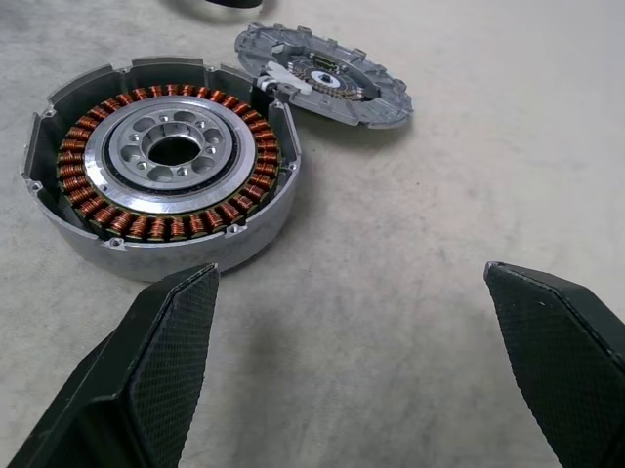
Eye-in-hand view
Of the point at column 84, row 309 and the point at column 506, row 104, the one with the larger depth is the point at column 506, row 104.
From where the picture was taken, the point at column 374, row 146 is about 187 mm away.
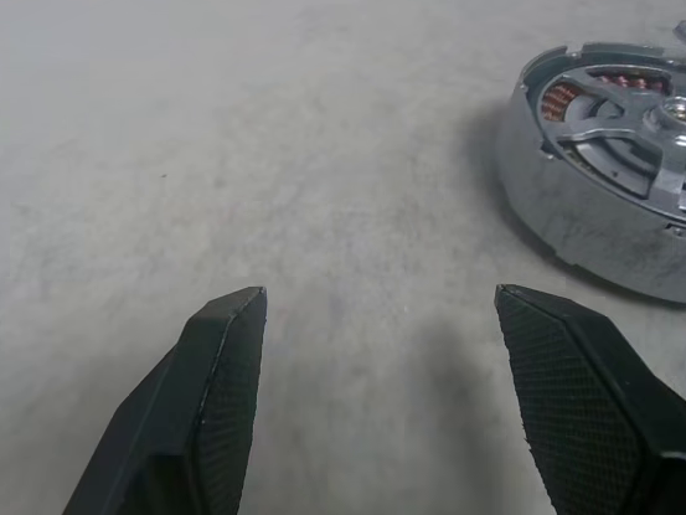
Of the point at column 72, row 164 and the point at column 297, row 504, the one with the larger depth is the point at column 72, row 164.
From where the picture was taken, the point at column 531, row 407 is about 94 mm away.
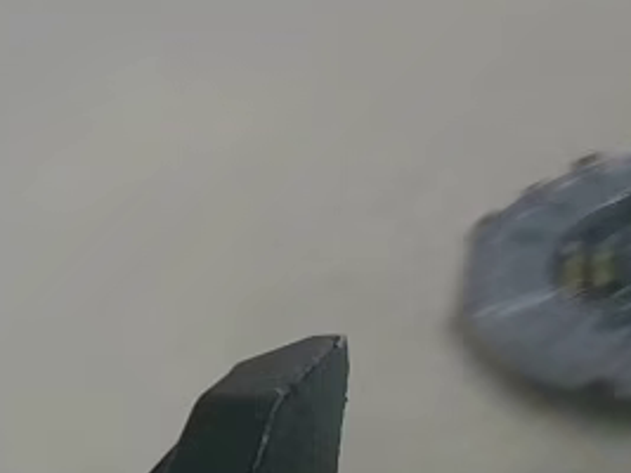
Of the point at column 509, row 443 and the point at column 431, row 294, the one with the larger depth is the point at column 431, row 294.
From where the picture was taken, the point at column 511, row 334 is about 176 mm away.
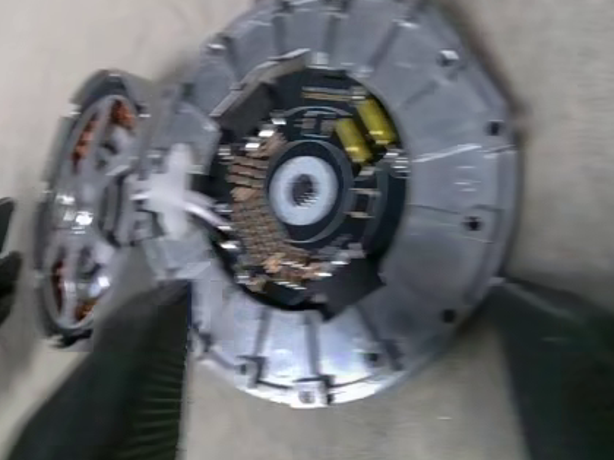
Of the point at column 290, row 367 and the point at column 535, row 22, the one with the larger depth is the point at column 290, row 367.
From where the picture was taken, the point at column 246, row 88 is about 144 mm away.
